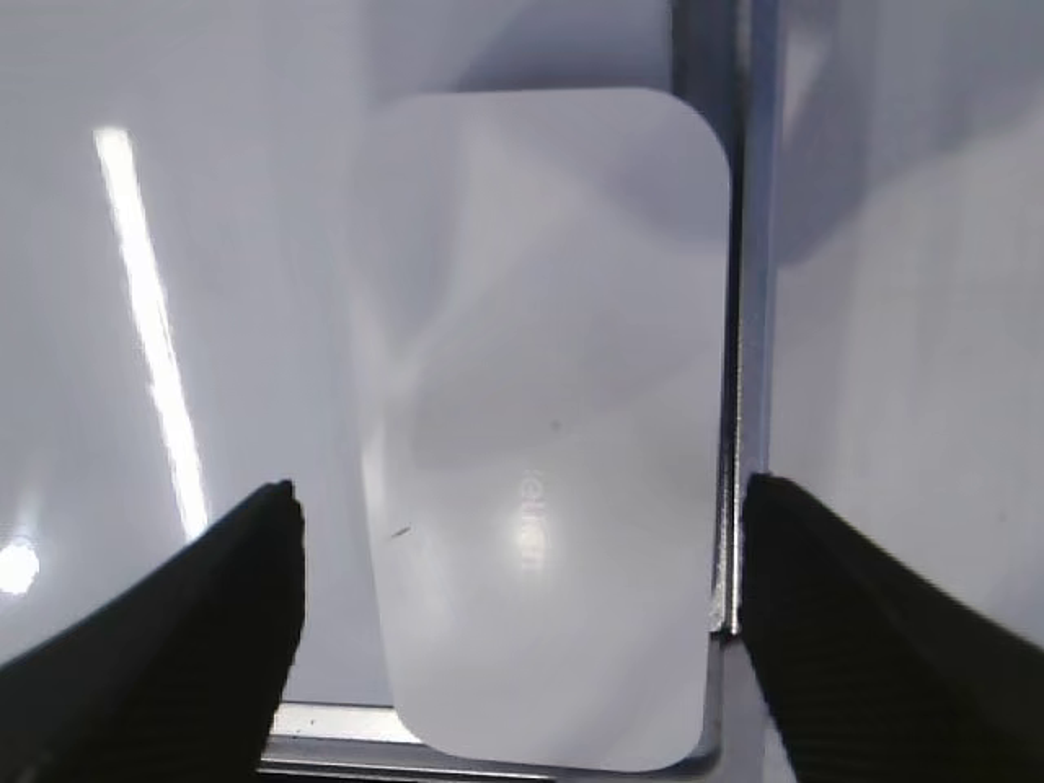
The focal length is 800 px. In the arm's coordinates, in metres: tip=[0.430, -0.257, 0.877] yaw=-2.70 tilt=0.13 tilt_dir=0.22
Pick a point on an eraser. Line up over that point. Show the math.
Eraser: at (539, 393)
Where the gripper would land: (531, 458)
Error right in the picture ≈ 0.001 m
Error up in the picture ≈ 0.012 m
Picture right, in the arm's axes = (cos(yaw), sin(yaw)) = (cos(-2.70), sin(-2.70)) = (-0.904, -0.427)
Picture up, in the arm's axes = (-sin(yaw), cos(yaw)) = (0.427, -0.904)
Move = error right × picture right + error up × picture up = 0.001 × (-0.904, -0.427) + 0.012 × (0.427, -0.904) = (0.004, -0.011) m
Goal = tip + move = (0.430, -0.257) + (0.004, -0.011) = (0.434, -0.268) m
Length of the move = √(0.004² + (-0.011)²) = 0.012 m
Lined up already (within 0.02 m)? 0.012 < 0.02, so yes
